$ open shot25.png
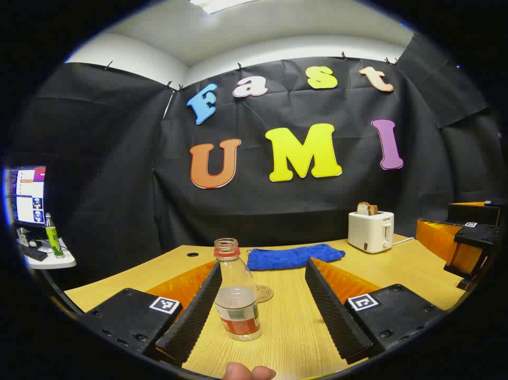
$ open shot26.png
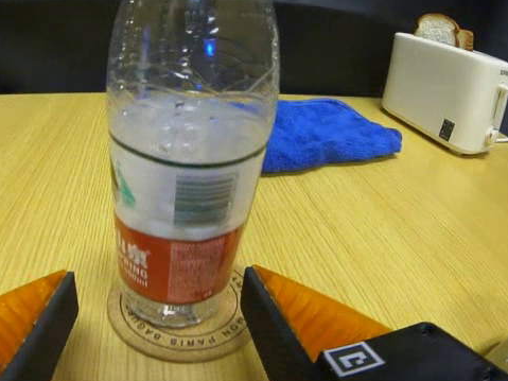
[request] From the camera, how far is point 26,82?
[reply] 459 millimeters
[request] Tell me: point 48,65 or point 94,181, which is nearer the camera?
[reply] point 94,181
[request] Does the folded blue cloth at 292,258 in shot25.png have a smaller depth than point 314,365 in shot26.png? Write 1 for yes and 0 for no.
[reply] 0
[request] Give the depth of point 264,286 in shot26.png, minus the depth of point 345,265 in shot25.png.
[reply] -251 millimeters
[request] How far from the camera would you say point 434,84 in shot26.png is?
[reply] 416 millimeters
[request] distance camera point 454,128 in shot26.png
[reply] 420 millimeters
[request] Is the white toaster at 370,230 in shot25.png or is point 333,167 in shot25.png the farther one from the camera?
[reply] point 333,167 in shot25.png
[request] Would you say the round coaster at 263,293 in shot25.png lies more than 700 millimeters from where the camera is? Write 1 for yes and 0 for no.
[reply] 0
